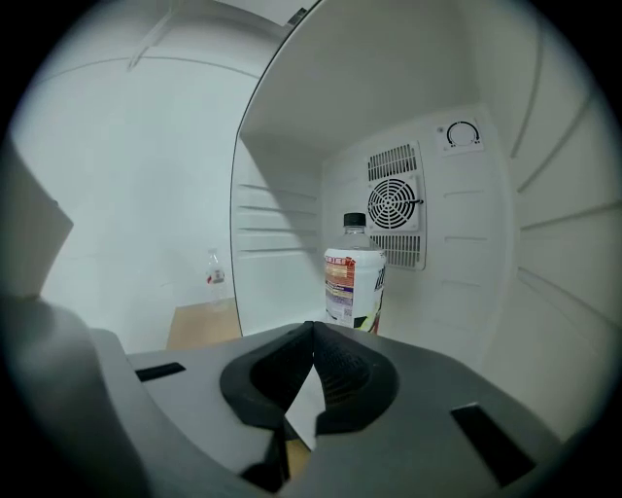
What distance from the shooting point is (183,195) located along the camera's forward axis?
0.526 metres

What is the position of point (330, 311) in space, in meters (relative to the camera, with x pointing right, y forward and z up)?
(0.025, 0.186, -0.084)

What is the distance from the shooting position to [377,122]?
0.609ft

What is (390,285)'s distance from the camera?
23.3cm

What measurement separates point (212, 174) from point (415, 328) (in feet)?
3.040

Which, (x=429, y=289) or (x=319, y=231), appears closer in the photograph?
(x=429, y=289)

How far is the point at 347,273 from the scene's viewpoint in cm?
16.6

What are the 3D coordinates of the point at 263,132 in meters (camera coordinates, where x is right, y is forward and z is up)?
(-0.091, 0.225, 0.216)

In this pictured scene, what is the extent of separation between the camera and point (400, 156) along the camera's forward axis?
0.193 m

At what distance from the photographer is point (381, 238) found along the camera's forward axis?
0.236 m

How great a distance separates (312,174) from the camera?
12.91 inches

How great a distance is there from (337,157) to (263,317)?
1.274 feet

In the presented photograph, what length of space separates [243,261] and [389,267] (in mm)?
260

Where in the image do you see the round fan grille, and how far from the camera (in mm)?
[394,201], 205 mm

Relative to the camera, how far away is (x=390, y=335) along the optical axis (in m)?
0.237

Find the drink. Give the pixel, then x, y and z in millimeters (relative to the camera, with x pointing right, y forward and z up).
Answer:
(353,276), at (47, 164, -32)

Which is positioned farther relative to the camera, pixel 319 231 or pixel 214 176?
pixel 214 176

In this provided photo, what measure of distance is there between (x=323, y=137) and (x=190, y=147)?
2.384 feet
